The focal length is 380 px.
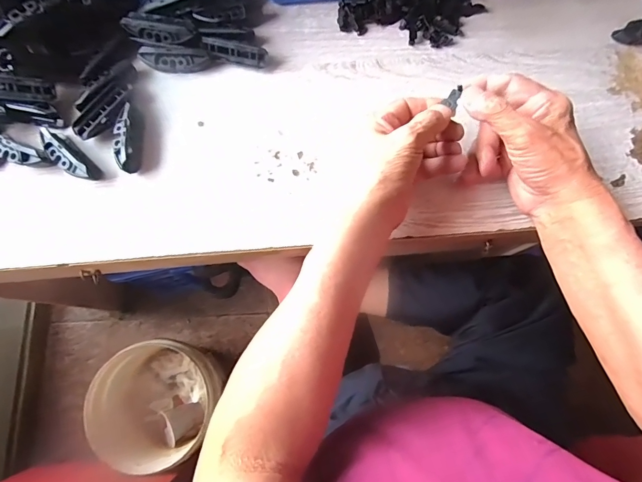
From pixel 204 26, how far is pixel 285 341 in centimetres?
33.9

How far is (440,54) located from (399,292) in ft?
1.012

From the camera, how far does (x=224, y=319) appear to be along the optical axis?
3.565ft

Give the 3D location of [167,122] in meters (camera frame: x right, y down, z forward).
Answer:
(-0.158, -0.122, 0.390)

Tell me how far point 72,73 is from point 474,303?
0.562 m

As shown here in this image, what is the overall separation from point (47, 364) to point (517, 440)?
3.913 ft

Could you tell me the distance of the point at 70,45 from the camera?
0.391 metres

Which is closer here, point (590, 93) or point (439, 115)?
point (439, 115)

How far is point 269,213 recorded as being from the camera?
0.375 meters

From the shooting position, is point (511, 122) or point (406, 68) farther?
point (406, 68)

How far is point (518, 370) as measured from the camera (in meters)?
0.507

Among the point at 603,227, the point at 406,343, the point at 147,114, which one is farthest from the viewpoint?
the point at 406,343

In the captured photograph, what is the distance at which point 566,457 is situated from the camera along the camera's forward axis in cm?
27.4

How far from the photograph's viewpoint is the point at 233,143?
390mm

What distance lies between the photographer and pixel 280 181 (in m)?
0.381

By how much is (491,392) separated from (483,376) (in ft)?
0.072

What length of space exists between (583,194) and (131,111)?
415 mm

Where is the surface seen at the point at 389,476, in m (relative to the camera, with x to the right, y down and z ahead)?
(0.053, 0.182, 0.294)

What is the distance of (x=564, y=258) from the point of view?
313mm

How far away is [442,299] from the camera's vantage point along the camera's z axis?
543 millimetres

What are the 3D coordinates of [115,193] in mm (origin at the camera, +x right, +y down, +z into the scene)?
(-204, -47, 375)

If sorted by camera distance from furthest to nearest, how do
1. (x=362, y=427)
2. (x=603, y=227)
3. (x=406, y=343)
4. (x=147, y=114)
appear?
(x=406, y=343)
(x=147, y=114)
(x=362, y=427)
(x=603, y=227)
